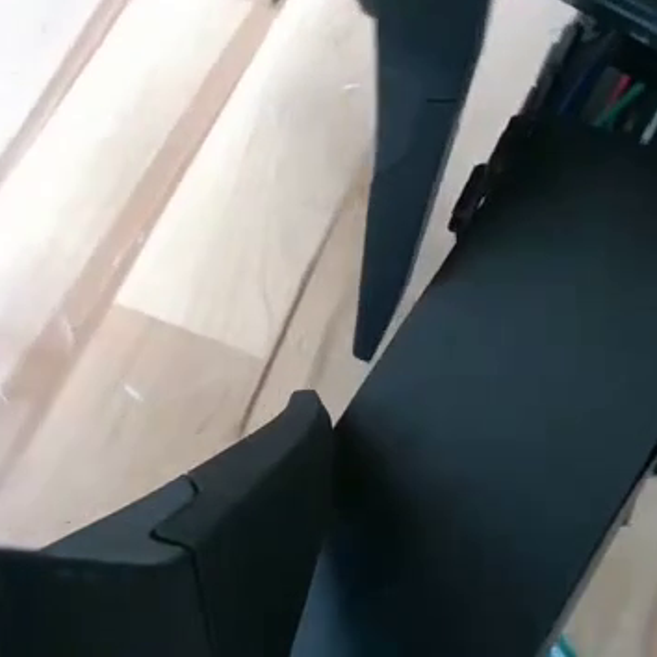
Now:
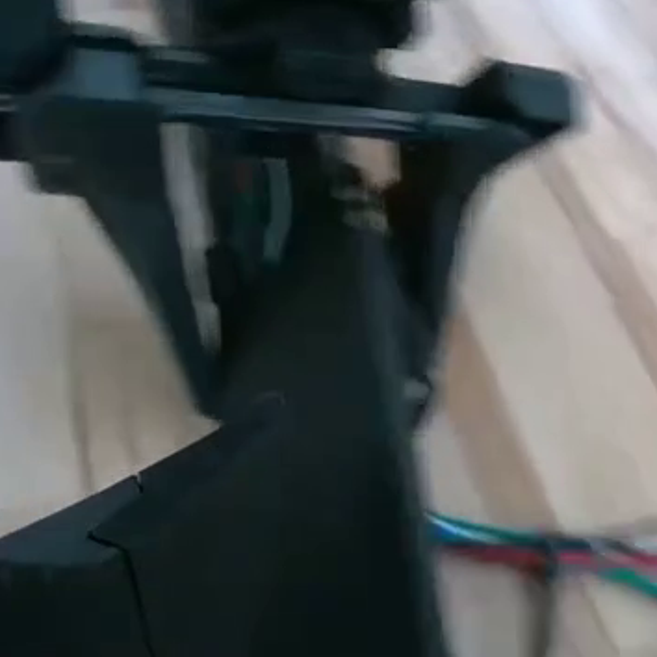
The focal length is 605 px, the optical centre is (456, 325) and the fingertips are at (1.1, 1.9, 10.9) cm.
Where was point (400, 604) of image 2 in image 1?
out of view
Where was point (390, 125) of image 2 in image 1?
out of view
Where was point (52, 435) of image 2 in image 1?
[274, 285]
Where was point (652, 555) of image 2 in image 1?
out of view
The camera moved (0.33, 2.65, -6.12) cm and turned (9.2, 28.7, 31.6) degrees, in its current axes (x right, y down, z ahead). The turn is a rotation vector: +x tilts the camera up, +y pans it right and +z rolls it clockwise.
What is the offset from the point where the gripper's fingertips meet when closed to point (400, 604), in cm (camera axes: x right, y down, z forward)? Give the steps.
Same point in image 1: out of view, so can't triangulate
Depth by eye ≈ 13.4 cm
Right of the camera = (x − centre x) × depth ÷ focal length = (400 − 456) × 13.4 ÷ 605 = -1.2 cm
Down from the camera = (y − centre y) × depth ÷ focal length = (604 − 325) × 13.4 ÷ 605 = 6.2 cm
Offset = (right, down, depth) − fingertips = (-1.2, 6.2, 13.4) − (1.1, 1.9, 10.9) = (-2.3, 4.3, 2.5) cm
Would the fingertips close on that exact spot? no
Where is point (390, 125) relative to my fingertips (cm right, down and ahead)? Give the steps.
Same point in image 1: out of view, so can't triangulate
Depth by eye ≈ 16.7 cm
Right of the camera = (x − centre x) × depth ÷ focal length = (390 − 456) × 16.7 ÷ 605 = -1.8 cm
Down from the camera = (y − centre y) × depth ÷ focal length = (125 − 325) × 16.7 ÷ 605 = -5.5 cm
Offset = (right, down, depth) − fingertips = (-1.8, -5.5, 16.7) − (1.1, 1.9, 10.9) = (-2.9, -7.4, 5.8) cm
Would the fingertips close on that exact spot? no
